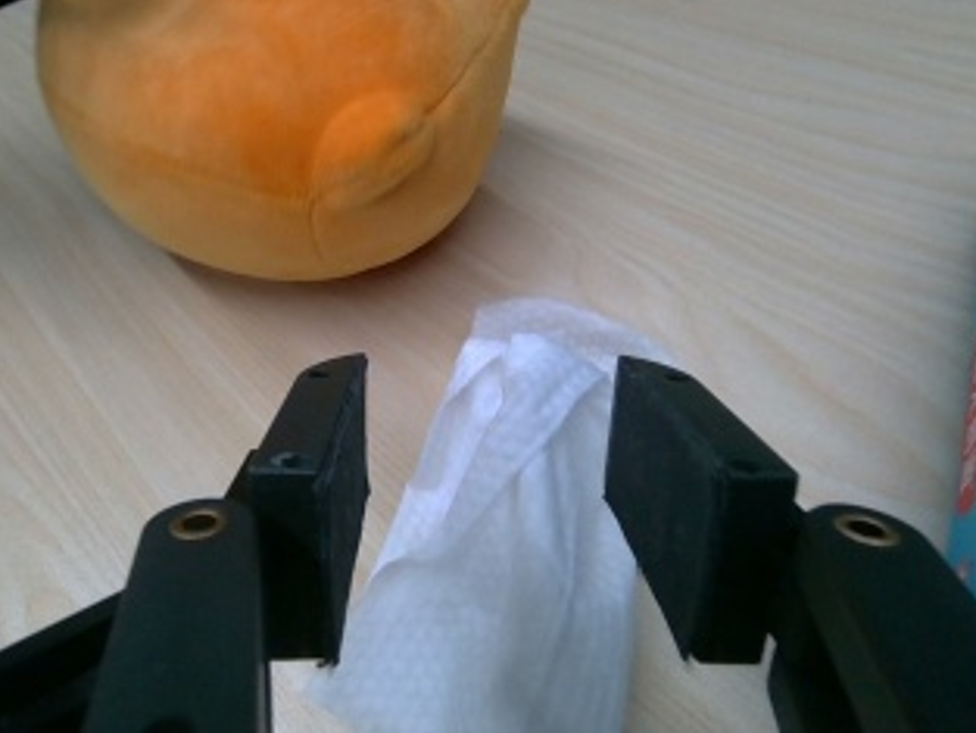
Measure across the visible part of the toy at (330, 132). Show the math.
Real size ≈ 12.8 cm
Edges: (60, 132), (497, 132)
Apparent size = 497 - 60 = 437 px
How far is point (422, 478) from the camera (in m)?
0.17
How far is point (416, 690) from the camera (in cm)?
13.8
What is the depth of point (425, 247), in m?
0.23
